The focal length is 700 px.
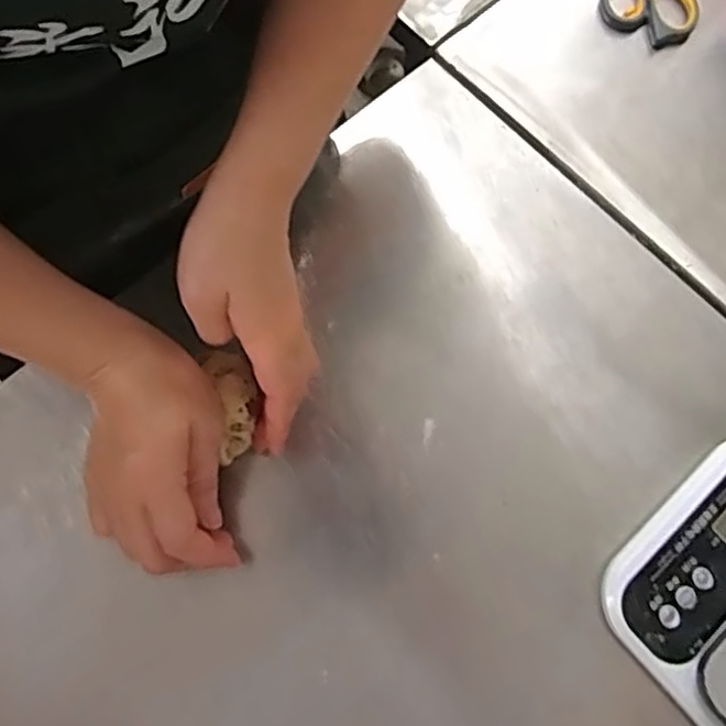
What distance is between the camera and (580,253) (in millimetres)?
464

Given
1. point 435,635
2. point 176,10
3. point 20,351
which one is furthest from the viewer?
point 435,635

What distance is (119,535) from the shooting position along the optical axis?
0.400 meters

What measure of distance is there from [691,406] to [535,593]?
152mm

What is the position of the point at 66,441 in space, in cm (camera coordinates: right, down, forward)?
(-17.9, 4.4, 44.8)

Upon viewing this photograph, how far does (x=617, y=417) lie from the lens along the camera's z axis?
1.430ft

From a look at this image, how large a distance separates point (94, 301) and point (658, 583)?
0.345 metres

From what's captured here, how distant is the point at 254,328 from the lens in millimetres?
371

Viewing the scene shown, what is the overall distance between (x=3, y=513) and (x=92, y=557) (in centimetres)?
6.2

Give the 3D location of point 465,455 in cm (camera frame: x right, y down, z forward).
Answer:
(6.5, 5.4, 43.6)

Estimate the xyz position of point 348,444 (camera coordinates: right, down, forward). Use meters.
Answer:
(-0.008, 0.048, 0.445)

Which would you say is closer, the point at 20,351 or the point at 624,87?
the point at 20,351

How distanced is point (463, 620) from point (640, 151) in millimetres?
337

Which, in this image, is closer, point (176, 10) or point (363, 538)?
point (176, 10)

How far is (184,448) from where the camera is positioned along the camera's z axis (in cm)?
37.9

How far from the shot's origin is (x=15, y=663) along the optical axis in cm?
42.0

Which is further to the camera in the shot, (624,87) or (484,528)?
(624,87)

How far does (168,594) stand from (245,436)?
10.0cm

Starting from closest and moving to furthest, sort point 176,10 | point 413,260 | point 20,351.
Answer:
point 176,10, point 20,351, point 413,260

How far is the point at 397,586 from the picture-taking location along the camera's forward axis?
42.1cm

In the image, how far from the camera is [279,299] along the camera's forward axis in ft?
1.219

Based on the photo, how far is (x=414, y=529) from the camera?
0.428 metres

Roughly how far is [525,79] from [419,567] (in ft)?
1.163
